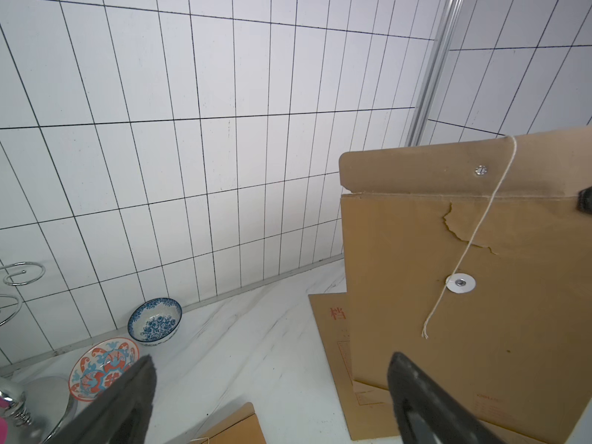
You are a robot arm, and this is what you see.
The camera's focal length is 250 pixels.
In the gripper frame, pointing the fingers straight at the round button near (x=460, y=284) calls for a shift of 19 centimetres right and 7 centimetres down.
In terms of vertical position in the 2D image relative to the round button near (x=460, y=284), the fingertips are further down.
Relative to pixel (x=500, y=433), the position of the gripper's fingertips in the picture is higher.
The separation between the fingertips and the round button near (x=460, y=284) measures 25 centimetres.
